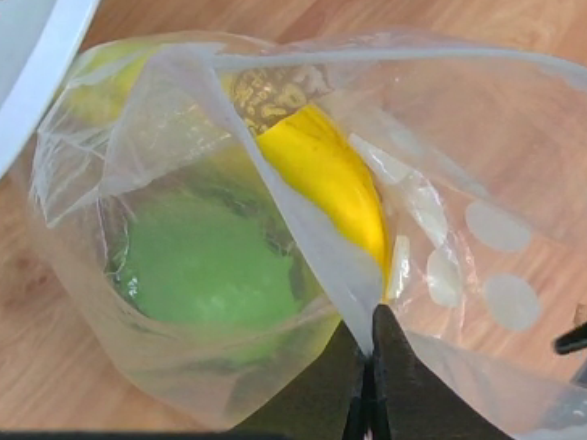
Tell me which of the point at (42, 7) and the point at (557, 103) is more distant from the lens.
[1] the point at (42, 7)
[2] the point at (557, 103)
[2] the point at (557, 103)
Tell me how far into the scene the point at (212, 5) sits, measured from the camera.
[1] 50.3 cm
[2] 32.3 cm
[2] 32.3 cm
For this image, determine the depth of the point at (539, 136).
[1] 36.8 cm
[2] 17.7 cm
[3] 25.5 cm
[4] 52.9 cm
[1] 36.8 cm
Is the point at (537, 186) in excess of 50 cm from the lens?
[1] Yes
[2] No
[2] No
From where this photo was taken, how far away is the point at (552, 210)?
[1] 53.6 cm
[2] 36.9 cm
[2] 36.9 cm
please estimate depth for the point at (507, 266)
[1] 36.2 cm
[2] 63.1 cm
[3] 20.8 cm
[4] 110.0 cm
[1] 36.2 cm
